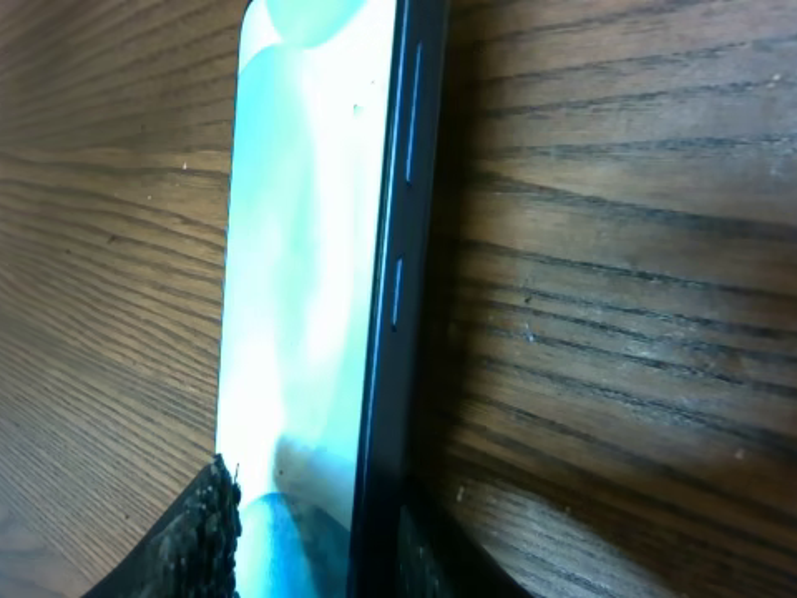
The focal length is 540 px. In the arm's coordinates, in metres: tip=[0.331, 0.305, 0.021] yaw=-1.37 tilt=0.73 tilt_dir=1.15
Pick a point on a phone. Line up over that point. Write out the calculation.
Phone: at (339, 57)
Going straight down, the gripper lands at: (321, 494)
Gap right in the image ≈ 0.007 m
Gap up in the image ≈ 0.073 m
Image right, in the arm's axes = (cos(yaw), sin(yaw)) = (cos(-1.37), sin(-1.37)) = (0.199, -0.980)
Image up, in the arm's axes = (-sin(yaw), cos(yaw)) = (0.980, 0.199)
Move = gap right × image right + gap up × image up = 0.007 × (0.199, -0.980) + 0.073 × (0.980, 0.199) = (0.073, 0.008) m
New position = tip + move = (0.331, 0.305) + (0.073, 0.008) = (0.404, 0.313) m
Distance to move = √(0.073² + 0.008²) = 0.073 m
Already lined up (within 0.02 m)? 0.073 ≥ 0.02, so no
